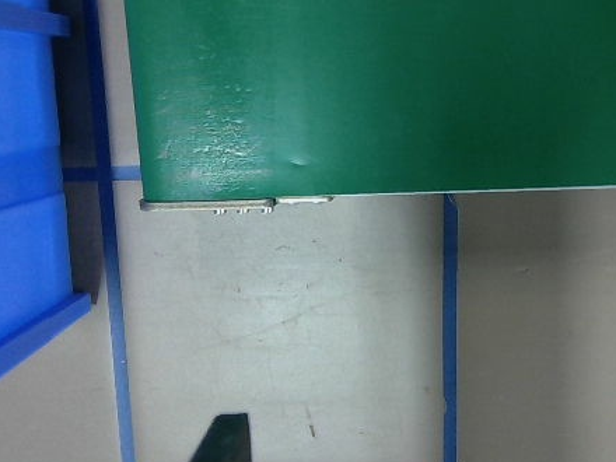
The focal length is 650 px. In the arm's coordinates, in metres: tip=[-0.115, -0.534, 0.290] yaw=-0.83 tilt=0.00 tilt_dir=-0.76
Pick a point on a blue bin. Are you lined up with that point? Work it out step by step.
Blue bin: at (16, 298)
Where the gripper would land: (423, 226)
Error right in the image ~ -0.247 m
Error up in the image ~ -0.027 m
Image right, in the arm's axes = (cos(yaw), sin(yaw)) = (cos(-0.83), sin(-0.83)) = (0.675, -0.738)
Image up, in the arm's axes = (-sin(yaw), cos(yaw)) = (0.738, 0.675)
Move = error right * image right + error up * image up = -0.247 * (0.675, -0.738) + (-0.027) * (0.738, 0.675) = (-0.187, 0.164) m
New position = tip + move = (-0.115, -0.534) + (-0.187, 0.164) = (-0.302, -0.370) m
Distance to move = sqrt((-0.187)**2 + 0.164**2) = 0.249 m
Lined up (within 0.02 m)? 0.249 >= 0.02, so no
